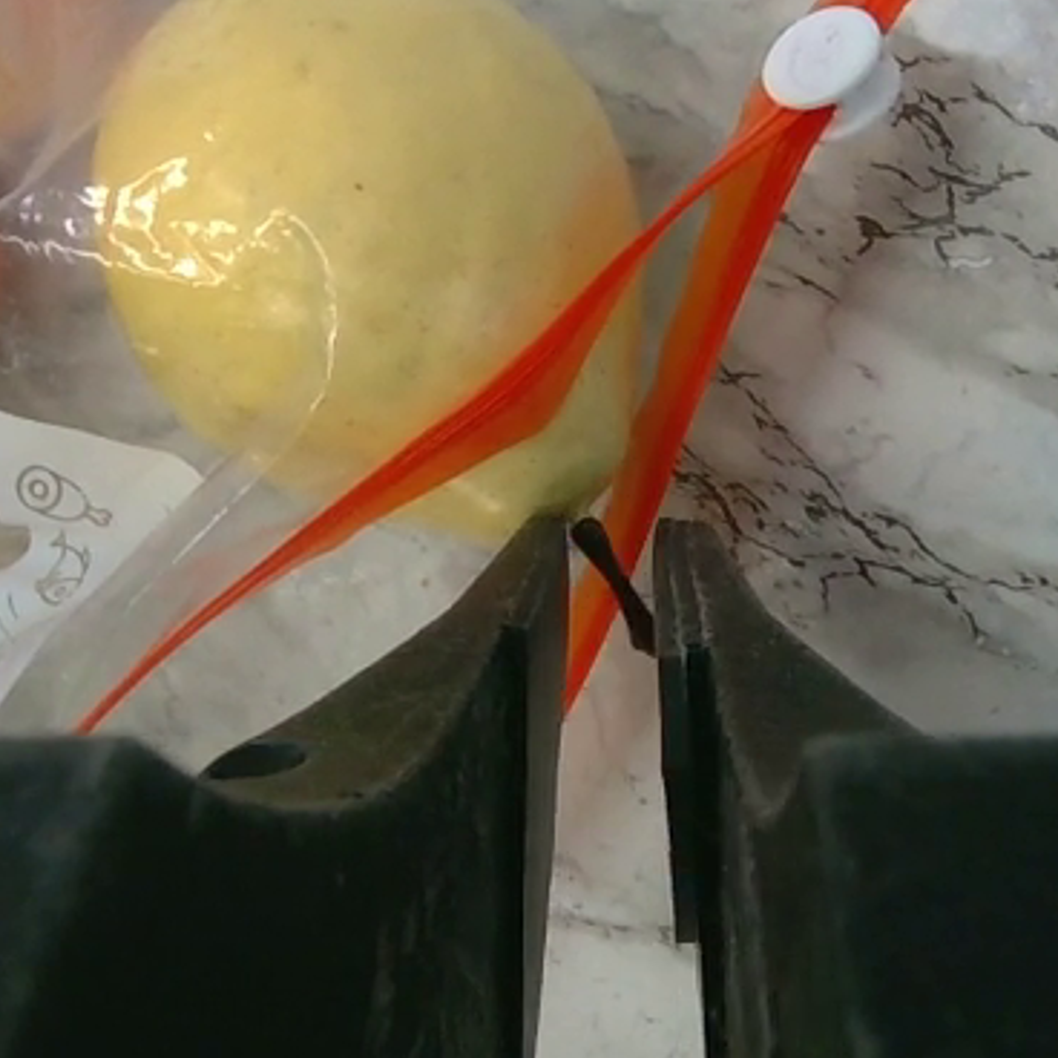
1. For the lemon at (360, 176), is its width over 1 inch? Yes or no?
Yes
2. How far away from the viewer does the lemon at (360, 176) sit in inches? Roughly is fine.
5 inches.
